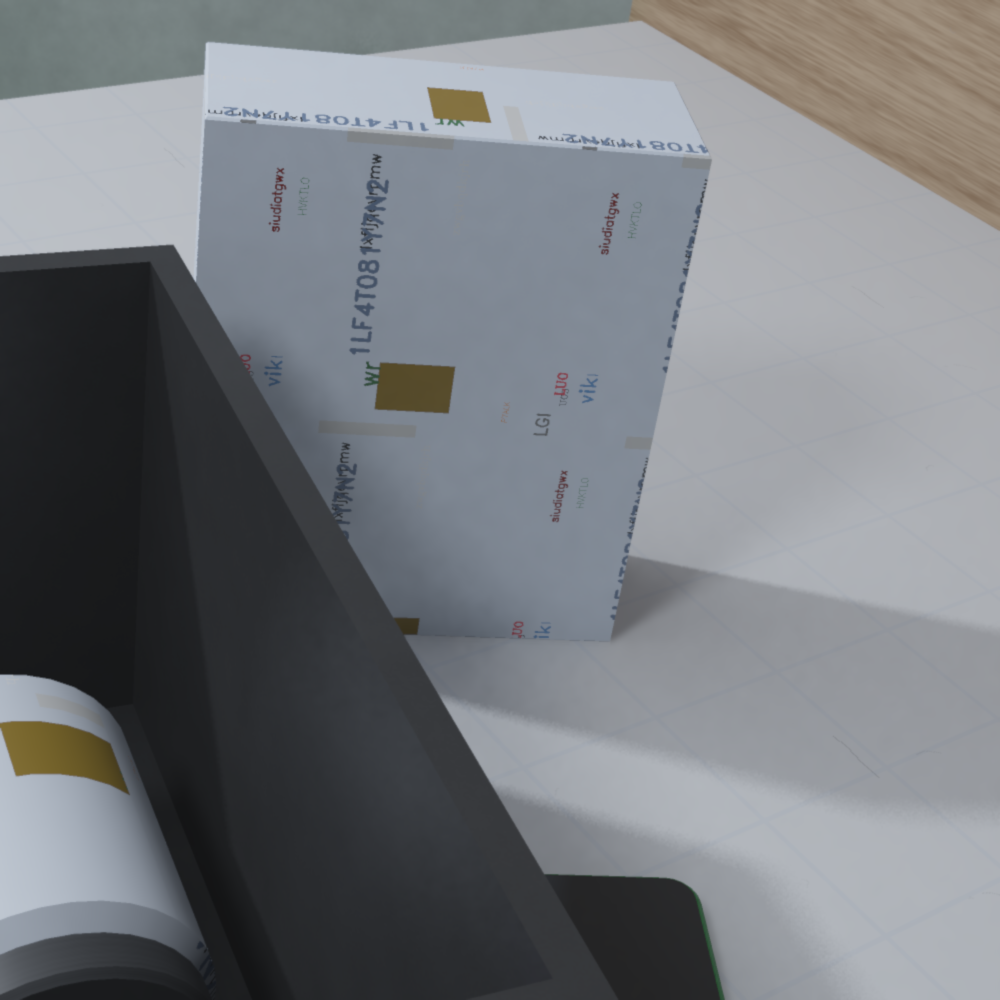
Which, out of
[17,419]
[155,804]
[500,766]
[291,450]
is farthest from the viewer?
[500,766]

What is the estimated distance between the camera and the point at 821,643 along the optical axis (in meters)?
0.737

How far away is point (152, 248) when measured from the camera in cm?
56.5

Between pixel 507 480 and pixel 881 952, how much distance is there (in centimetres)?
20.0

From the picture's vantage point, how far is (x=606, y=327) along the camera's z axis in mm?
642

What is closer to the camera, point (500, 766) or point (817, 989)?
point (817, 989)

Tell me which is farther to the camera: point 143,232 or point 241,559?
point 143,232

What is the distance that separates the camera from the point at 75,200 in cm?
95.8

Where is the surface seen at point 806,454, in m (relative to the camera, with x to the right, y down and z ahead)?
(0.135, -0.020, 0.851)

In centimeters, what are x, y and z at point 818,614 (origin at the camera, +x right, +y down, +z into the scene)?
(12.4, 4.5, 75.2)

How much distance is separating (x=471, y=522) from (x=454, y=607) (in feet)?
0.124

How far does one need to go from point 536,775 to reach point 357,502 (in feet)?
0.368

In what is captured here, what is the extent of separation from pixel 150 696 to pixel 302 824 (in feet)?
0.505

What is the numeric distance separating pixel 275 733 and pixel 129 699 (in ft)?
0.540

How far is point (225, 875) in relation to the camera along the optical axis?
564mm

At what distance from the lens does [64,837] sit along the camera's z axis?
1.566 feet

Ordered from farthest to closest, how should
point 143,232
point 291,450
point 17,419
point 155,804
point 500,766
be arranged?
point 143,232, point 500,766, point 155,804, point 17,419, point 291,450

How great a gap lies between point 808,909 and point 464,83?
0.289 metres

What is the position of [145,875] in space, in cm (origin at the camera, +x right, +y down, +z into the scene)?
(-8.8, 9.4, 48.2)

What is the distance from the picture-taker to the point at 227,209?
60.1cm

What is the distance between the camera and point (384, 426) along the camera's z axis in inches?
25.73

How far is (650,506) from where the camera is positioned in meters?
0.800
